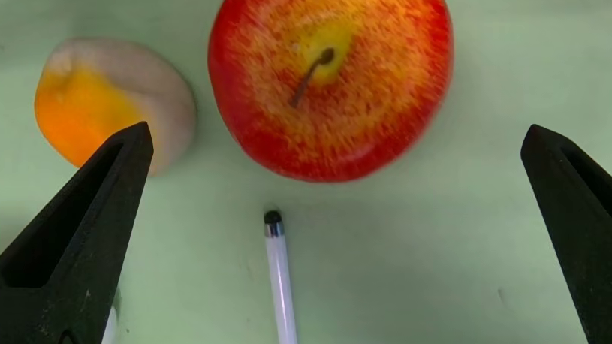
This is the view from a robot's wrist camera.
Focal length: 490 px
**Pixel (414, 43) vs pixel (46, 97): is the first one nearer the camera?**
Yes

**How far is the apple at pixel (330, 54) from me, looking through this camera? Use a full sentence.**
The camera sees the apple at pixel (330, 54) at a depth of 13.5 cm.

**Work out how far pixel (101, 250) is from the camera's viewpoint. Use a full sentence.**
Measured from the camera, pixel (101, 250) is 8.6 cm away.

